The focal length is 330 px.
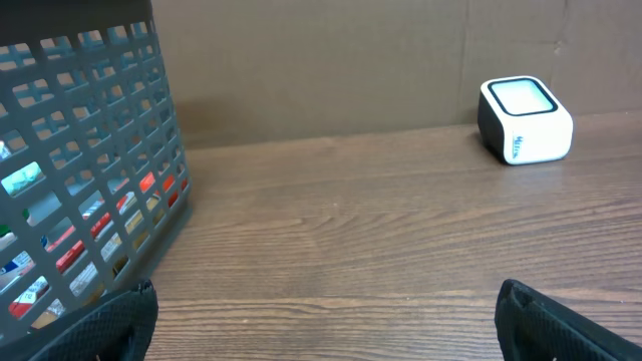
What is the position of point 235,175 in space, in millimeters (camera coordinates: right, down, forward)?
(-142, -9, 534)

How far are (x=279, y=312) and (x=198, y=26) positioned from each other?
503 millimetres

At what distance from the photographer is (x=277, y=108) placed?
24.53 inches

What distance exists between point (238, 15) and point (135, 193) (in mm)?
372

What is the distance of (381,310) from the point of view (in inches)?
11.08

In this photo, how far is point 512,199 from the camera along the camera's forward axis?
1.270ft

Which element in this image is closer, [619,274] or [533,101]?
[619,274]

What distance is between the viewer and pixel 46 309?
23.5 centimetres

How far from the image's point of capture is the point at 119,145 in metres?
0.293

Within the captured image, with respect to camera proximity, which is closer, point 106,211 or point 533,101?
point 106,211

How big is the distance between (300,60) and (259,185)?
0.777 ft

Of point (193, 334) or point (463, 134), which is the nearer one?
point (193, 334)

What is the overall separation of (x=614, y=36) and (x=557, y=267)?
0.439 m

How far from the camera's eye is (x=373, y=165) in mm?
501

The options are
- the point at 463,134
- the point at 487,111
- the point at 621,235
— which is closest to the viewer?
the point at 621,235

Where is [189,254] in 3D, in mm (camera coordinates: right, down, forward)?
(-156, 85, 380)

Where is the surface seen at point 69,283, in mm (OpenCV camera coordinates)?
(-187, 75, 238)

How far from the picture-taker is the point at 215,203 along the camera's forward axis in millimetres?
471

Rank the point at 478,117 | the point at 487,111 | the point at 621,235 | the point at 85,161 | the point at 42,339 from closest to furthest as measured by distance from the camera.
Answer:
the point at 42,339 < the point at 85,161 < the point at 621,235 < the point at 487,111 < the point at 478,117

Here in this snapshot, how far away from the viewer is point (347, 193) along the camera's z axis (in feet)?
1.467

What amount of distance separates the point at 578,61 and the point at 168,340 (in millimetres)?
689

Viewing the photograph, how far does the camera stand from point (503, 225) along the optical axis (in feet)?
1.150

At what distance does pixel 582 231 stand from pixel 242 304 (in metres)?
0.347
